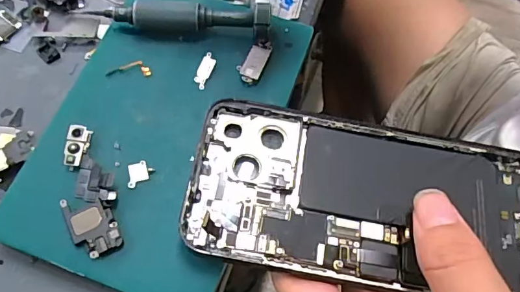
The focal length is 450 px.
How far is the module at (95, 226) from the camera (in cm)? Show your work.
Endpoints: (61, 202), (121, 246)
Actual span ≈ 3.4 cm
Span in the image = √((121 − 61)² + (246 − 202)²) = 74 px
Distance from the camera = focal length × actual span ÷ span in the image = 450 × 3.4 ÷ 74 = 20.7 cm
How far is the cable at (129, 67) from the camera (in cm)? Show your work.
Endpoints: (106, 72), (152, 73)
Actual span ≈ 2.4 cm
Span in the image = √((152 − 106)² + (73 − 72)²) = 46 px
Distance from the camera = focal length × actual span ÷ span in the image = 450 × 2.4 ÷ 46 = 23.5 cm
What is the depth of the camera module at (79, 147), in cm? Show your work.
Endpoints: (81, 124), (71, 170)
Actual span ≈ 2.2 cm
Span in the image = √((81 − 71)² + (170 − 124)²) = 47 px
Distance from the camera = focal length × actual span ÷ span in the image = 450 × 2.2 ÷ 47 = 21.1 cm
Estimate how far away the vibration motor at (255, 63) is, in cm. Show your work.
Endpoints: (268, 41), (247, 84)
Actual span ≈ 2.5 cm
Span in the image = √((268 − 247)² + (84 − 41)²) = 48 px
Distance from the camera = focal length × actual span ÷ span in the image = 450 × 2.5 ÷ 48 = 23.4 cm
